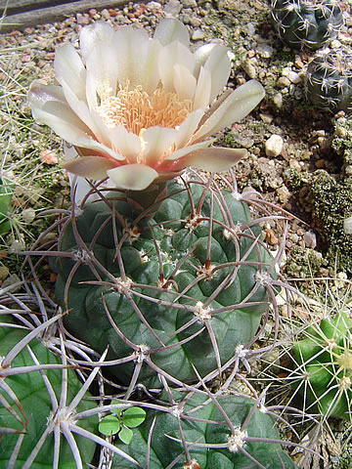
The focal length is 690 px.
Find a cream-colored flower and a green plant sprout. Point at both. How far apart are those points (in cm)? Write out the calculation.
Cream-colored flower: pixel (142, 105), depth ≈ 21.2 cm
Green plant sprout: pixel (122, 422), depth ≈ 21.3 cm
Difference across the image ≈ 9.8 cm
Depth difference = 21.3 - 21.2 = 0.1 cm
Total distance = √(difference across the image² + depth difference²) = √(9.8² + 0.1²) = 9.8 cm
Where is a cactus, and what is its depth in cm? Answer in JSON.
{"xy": [164, 281], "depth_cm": 21.1}
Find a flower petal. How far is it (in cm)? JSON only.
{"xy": [232, 108], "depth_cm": 19.4}
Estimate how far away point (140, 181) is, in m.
0.178
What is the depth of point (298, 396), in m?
0.255
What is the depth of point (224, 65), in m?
0.201
